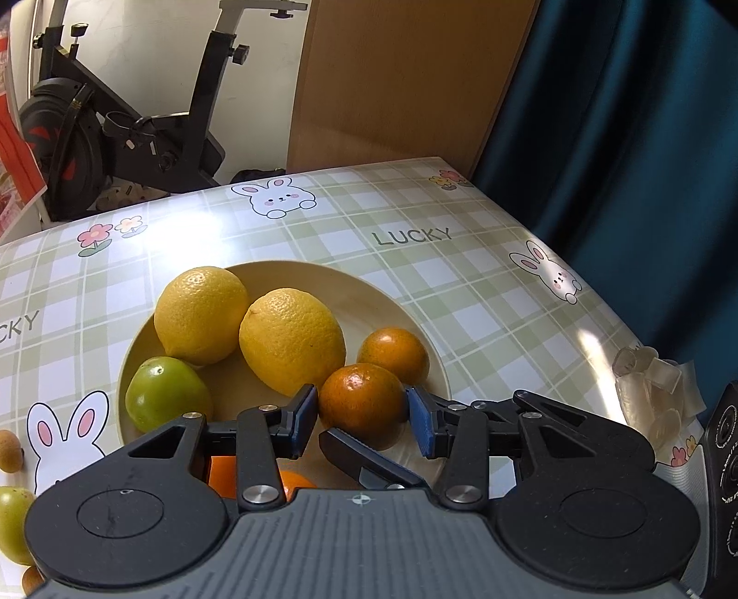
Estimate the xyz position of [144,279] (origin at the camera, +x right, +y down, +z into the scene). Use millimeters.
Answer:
(-176, -26, 240)

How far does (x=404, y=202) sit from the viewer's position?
0.383m

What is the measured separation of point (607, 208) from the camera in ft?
1.159

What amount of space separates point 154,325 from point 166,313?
0.018m

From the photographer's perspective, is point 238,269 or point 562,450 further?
point 238,269

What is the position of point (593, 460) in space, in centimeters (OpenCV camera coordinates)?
(5.3, 3.4, 6.0)

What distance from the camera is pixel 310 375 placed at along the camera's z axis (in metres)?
0.168

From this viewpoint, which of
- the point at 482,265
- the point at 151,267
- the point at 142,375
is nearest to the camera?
the point at 142,375

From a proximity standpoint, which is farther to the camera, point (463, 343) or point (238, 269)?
point (463, 343)

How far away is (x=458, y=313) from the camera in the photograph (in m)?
0.280

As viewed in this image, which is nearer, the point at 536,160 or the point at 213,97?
the point at 536,160

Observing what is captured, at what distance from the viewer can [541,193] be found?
0.467 meters

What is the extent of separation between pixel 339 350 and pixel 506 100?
489 mm

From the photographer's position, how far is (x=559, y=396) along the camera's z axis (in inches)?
9.51

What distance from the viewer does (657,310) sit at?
320 millimetres

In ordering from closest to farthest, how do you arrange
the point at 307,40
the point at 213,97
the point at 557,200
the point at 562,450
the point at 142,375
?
the point at 562,450, the point at 142,375, the point at 307,40, the point at 557,200, the point at 213,97

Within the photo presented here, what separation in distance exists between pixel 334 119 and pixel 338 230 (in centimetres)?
26.3

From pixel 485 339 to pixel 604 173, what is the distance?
342 millimetres

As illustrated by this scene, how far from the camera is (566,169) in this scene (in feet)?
1.341

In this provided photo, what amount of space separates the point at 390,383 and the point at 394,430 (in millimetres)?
21

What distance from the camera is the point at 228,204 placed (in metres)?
0.323

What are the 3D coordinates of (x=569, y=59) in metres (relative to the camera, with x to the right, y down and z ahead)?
(0.299, -0.362, 0.325)

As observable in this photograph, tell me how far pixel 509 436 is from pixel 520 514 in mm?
43
